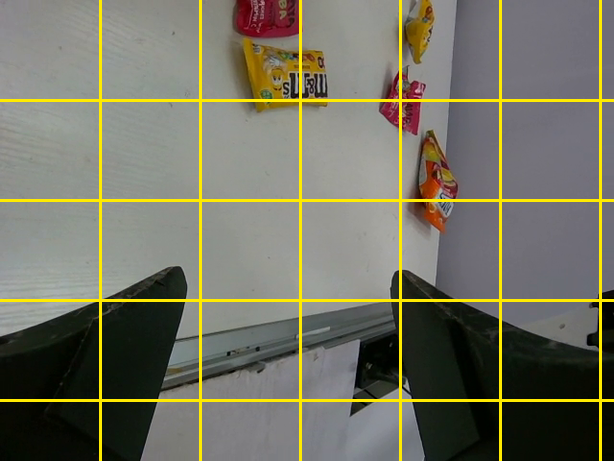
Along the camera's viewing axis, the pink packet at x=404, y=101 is 600mm out.
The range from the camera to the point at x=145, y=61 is 276mm.
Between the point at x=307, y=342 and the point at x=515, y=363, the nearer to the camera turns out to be the point at x=515, y=363.
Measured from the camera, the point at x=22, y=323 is 227mm away.
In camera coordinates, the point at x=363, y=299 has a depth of 562mm.
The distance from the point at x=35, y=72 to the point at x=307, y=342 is 373mm.
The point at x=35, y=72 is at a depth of 223mm.
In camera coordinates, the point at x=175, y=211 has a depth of 304mm.
